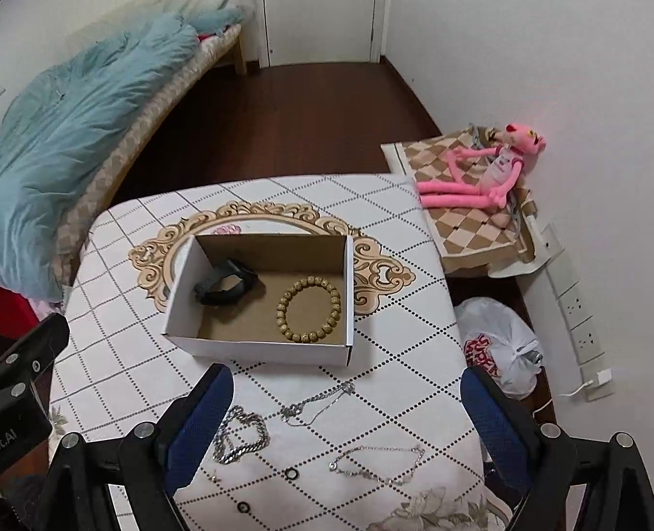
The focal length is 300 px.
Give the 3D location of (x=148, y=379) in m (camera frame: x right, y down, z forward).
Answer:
(-0.212, 0.129, 0.287)

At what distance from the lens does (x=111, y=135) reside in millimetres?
548

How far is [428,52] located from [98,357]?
1650 mm

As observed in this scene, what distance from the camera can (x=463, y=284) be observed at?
30.85 inches

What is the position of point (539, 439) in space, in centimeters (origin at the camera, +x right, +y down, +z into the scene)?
(5.9, 4.8, 5.7)

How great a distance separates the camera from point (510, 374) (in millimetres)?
531

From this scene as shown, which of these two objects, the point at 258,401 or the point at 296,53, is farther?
the point at 296,53

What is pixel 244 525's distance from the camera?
7.92 inches

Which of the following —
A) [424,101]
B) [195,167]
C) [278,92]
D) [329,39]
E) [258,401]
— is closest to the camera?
[258,401]

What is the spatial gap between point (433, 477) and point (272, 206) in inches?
15.78

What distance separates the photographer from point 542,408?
56.4 cm

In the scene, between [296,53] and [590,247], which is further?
[296,53]

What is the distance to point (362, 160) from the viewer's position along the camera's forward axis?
3.896 feet

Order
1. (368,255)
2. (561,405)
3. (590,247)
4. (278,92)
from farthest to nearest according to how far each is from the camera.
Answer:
(278,92) → (561,405) → (590,247) → (368,255)

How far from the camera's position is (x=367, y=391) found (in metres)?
0.282

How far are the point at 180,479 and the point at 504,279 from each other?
3.006 ft

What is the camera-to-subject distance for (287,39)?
68.90 inches

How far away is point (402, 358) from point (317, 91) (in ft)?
5.749

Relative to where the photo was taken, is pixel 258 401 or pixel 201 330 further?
pixel 201 330

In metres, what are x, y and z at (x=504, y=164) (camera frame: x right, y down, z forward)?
(0.449, -0.268, 0.639)

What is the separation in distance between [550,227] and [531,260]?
0.101 metres

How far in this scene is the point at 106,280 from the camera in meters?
0.364

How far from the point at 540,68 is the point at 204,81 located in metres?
2.208
